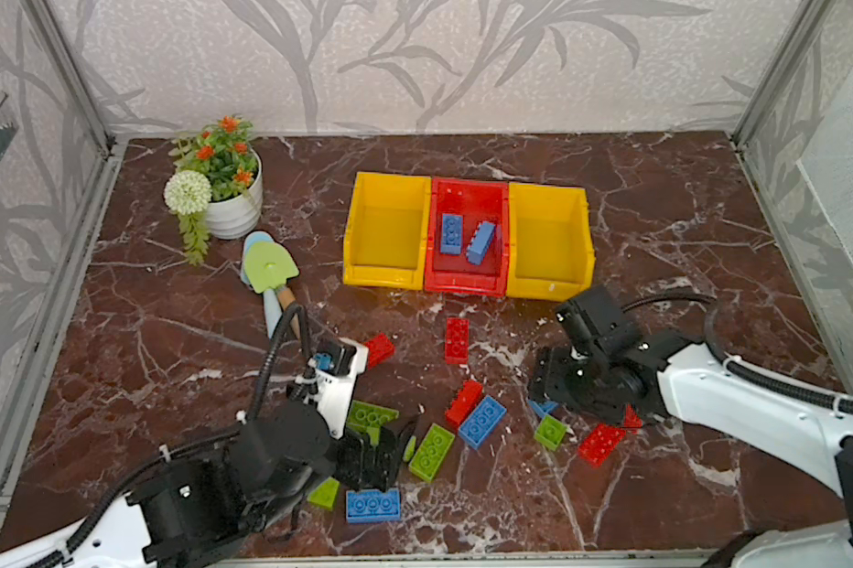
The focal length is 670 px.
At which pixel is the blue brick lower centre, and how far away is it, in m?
(477, 429), 0.872 m
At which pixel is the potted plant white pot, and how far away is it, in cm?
(213, 191), 98.1 cm
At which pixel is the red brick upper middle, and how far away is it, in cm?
(457, 328), 97.5 cm
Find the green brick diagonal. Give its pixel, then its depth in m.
(434, 449), 0.851 m
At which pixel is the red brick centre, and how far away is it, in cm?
(471, 392), 90.7 cm
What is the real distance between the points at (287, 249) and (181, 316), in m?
0.187
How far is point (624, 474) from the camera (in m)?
0.853
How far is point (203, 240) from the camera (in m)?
0.969
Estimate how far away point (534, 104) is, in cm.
123.0
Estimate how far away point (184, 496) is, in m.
0.562
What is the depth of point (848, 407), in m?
0.496
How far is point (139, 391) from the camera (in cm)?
92.2
